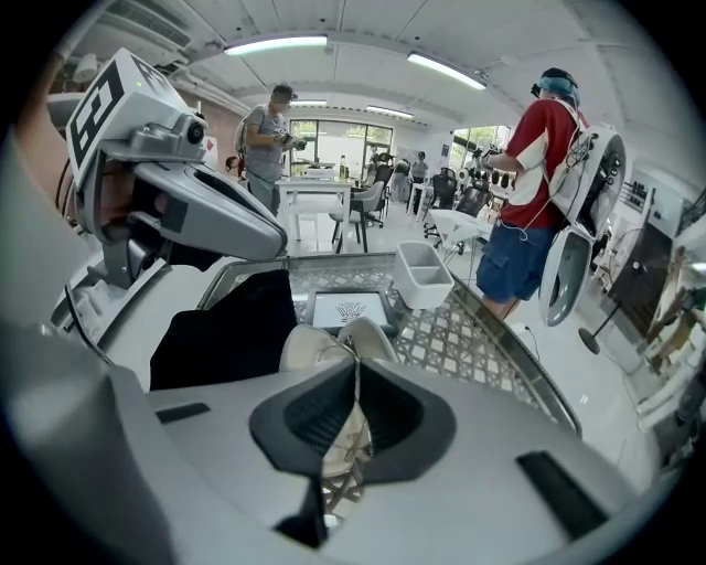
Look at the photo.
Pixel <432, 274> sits 13.3 in from the camera.
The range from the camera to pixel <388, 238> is 94.6 in.
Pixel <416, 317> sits 12.4 in from the camera.
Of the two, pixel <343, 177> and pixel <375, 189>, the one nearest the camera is pixel <343, 177>.
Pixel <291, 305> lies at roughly 10.7 in from the camera.
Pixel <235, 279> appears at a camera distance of 13.9 in.
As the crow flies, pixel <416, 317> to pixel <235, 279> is 16.8 in.
